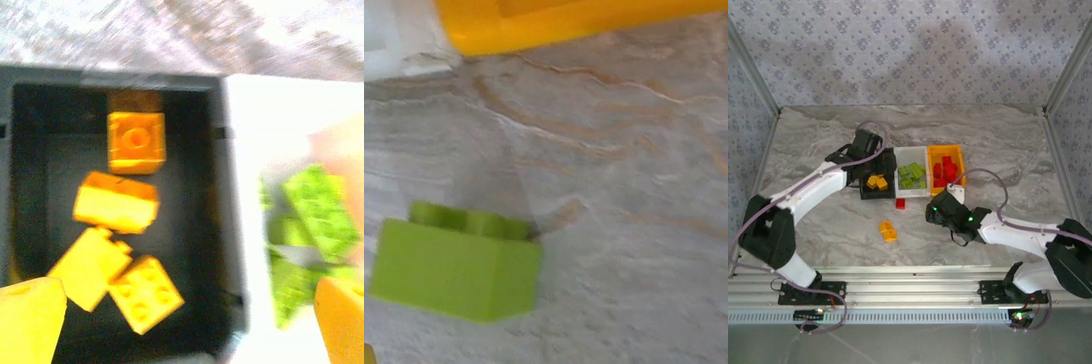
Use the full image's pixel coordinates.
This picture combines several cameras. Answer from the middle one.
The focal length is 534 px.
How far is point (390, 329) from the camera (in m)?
0.157
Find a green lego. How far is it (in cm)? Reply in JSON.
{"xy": [457, 264], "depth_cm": 12.1}
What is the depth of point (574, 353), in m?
0.142
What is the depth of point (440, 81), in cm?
16.7
